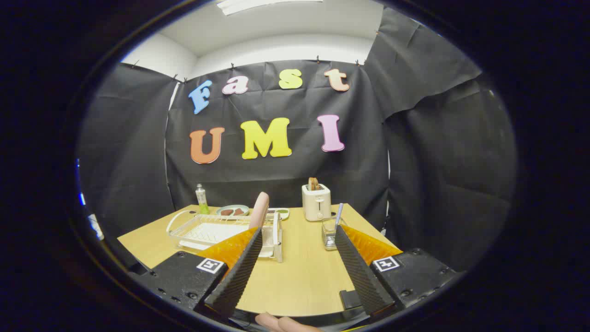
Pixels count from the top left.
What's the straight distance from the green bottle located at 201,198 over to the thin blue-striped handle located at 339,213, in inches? Approximately 29.8 in
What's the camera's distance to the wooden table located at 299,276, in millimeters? Approximately 284 mm
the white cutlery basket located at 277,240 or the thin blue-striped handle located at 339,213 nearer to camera The white cutlery basket
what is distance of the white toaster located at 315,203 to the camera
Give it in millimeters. Approximately 679 mm
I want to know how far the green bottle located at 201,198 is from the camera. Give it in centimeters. Approximately 72.5 cm
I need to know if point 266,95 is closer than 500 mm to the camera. No
